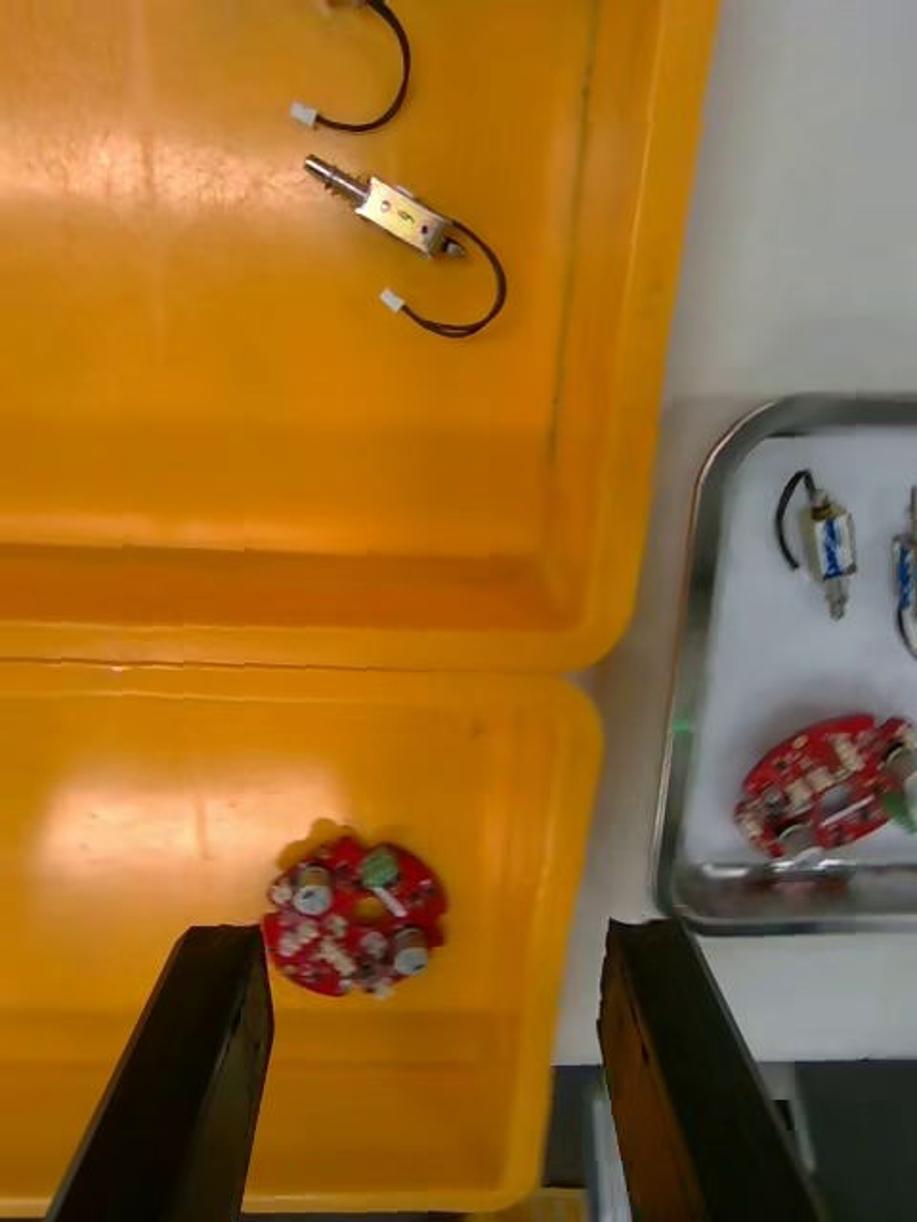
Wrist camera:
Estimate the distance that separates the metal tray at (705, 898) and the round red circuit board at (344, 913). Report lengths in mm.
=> Around 179 mm, point to point.
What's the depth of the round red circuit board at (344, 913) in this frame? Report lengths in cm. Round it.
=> 37 cm from the camera.
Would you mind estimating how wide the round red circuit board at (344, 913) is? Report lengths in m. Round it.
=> Probably around 0.09 m.
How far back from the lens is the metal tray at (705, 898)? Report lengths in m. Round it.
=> 0.37 m, roughly.
